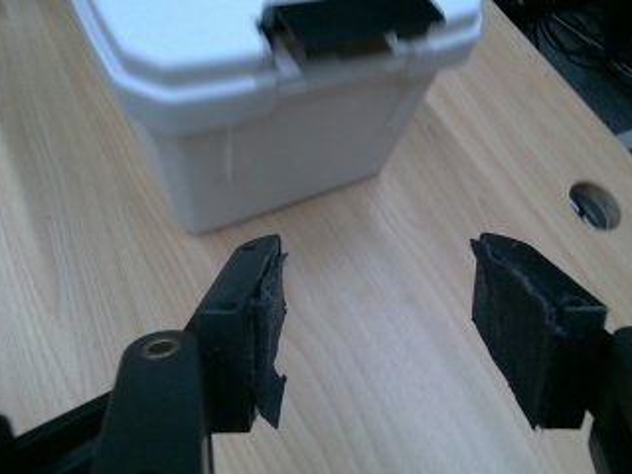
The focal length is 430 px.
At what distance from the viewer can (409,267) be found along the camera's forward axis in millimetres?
298

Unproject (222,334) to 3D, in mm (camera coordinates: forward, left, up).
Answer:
(71, 15, -16)

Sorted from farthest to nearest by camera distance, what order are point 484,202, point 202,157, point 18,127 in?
point 484,202 → point 18,127 → point 202,157

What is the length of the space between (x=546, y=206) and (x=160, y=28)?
312 mm

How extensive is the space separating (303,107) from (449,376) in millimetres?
187

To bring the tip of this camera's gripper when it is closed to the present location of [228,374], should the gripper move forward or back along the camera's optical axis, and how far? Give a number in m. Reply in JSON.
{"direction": "back", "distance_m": 0.039}

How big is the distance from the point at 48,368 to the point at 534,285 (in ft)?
0.809

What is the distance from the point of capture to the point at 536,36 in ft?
5.110

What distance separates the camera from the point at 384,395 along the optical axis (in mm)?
257

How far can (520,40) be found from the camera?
1.446 ft

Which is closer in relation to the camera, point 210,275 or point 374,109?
point 374,109

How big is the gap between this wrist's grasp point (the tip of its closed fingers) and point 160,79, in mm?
108

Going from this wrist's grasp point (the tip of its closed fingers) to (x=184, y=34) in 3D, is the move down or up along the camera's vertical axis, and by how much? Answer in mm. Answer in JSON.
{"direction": "up", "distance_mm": 81}

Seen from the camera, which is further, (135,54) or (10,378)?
(10,378)

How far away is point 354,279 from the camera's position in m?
0.287

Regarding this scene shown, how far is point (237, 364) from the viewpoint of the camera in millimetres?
72

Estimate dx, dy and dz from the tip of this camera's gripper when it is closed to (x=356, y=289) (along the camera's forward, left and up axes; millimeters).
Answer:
(172, -11, -28)

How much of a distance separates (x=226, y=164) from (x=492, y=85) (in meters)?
0.298

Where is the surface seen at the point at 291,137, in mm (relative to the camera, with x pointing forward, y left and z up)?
(225, 12, 52)

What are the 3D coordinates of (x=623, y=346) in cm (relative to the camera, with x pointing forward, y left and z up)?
(6.2, -4.7, -1.7)

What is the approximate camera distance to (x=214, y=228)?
0.919ft

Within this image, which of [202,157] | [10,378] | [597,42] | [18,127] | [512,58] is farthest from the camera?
[597,42]

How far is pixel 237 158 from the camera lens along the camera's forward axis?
0.222m

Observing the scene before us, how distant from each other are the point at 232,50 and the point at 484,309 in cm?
13.0

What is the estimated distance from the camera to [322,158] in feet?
0.859

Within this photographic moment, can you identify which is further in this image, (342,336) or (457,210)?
(457,210)

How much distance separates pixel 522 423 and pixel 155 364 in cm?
27.2
